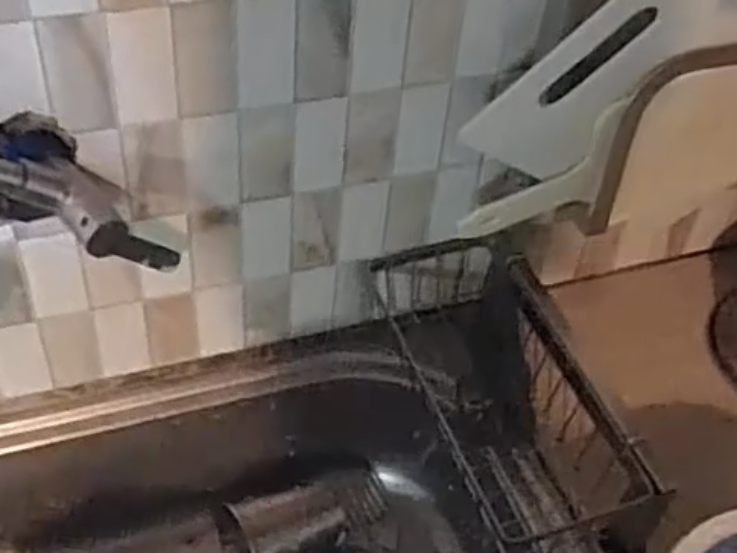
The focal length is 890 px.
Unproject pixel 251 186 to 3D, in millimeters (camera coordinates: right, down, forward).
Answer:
(-80, -62, 608)

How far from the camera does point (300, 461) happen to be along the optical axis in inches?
31.95

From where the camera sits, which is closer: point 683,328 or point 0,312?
point 0,312

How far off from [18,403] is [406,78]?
0.372 m

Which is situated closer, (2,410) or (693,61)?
(693,61)

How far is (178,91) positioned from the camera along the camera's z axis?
542 millimetres

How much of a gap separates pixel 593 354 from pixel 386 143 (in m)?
0.373

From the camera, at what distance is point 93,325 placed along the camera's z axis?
641 mm

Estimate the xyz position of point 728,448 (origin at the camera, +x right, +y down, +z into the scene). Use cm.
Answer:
(28.8, 13.8, 72.5)

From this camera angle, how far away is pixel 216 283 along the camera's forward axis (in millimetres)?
661

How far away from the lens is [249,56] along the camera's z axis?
54.1cm

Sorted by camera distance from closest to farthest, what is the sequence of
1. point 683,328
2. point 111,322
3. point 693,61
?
point 693,61
point 111,322
point 683,328

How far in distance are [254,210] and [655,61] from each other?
27.8 cm

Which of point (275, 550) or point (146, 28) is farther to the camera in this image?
point (275, 550)

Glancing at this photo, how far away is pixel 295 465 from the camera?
2.623 feet

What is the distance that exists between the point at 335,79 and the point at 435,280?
21.9cm

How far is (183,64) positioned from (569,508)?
1.304 feet

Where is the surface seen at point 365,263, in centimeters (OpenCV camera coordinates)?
(-0.3, -1.0, 69.9)

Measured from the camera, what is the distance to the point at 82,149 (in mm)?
544

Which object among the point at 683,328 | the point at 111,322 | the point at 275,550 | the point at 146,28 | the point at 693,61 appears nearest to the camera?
the point at 146,28

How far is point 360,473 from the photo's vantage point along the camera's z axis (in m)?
0.809

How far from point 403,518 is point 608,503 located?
22.8 centimetres

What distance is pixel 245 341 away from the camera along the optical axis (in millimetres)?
711
